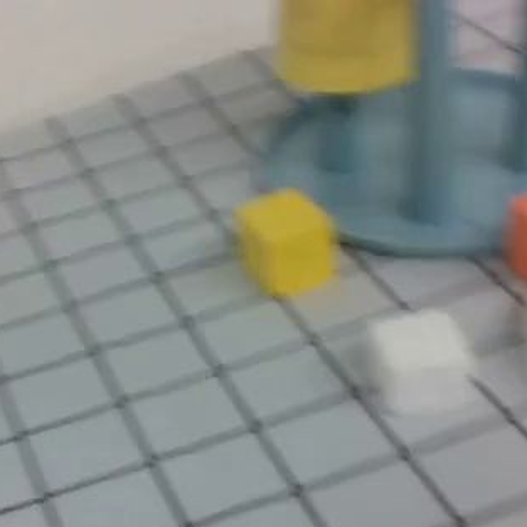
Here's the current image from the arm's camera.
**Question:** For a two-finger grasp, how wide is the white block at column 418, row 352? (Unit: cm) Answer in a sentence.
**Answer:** The real-world width of the white block at column 418, row 352 is close to 4.0 cm.

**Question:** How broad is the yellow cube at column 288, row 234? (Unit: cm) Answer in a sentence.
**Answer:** The physical width of the yellow cube at column 288, row 234 comes out to 5.0 cm.

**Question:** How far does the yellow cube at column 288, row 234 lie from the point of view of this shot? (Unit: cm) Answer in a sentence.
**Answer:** Measured from the camera, the yellow cube at column 288, row 234 is 48.4 cm away.

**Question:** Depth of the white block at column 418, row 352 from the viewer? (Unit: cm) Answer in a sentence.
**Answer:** Looking through the camera, the white block at column 418, row 352 is about 42.4 cm away.

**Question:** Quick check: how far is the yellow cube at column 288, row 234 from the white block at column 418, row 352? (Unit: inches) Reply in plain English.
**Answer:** Straight-line distance, the yellow cube at column 288, row 234 to the white block at column 418, row 352: 3.7 in.

